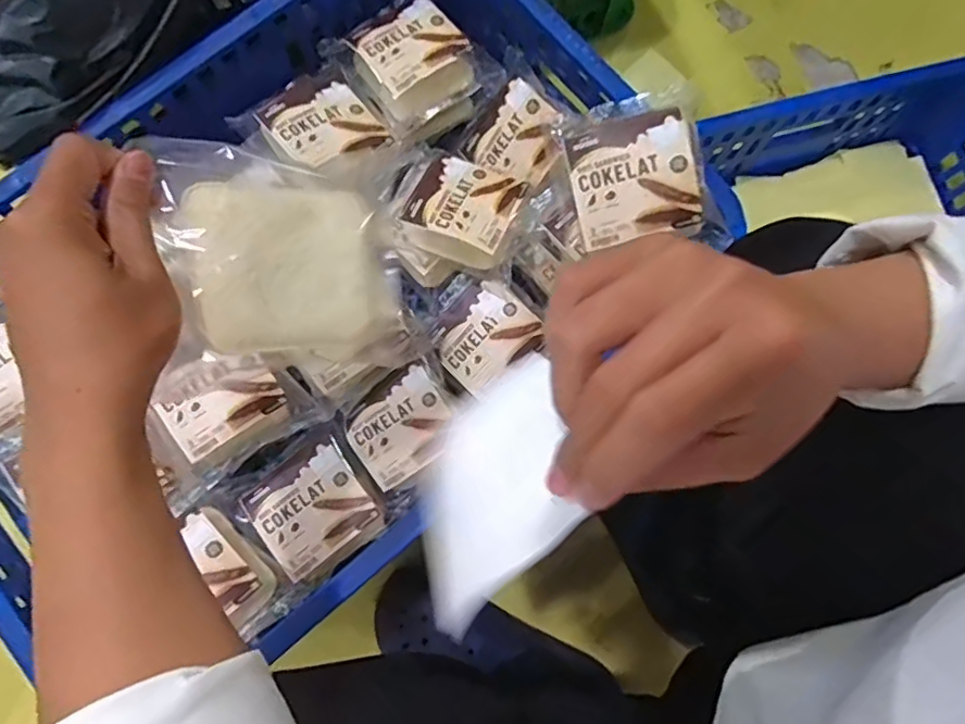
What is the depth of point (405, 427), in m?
0.526
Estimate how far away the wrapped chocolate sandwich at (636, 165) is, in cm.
47.5
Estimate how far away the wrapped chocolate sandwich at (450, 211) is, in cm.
55.4
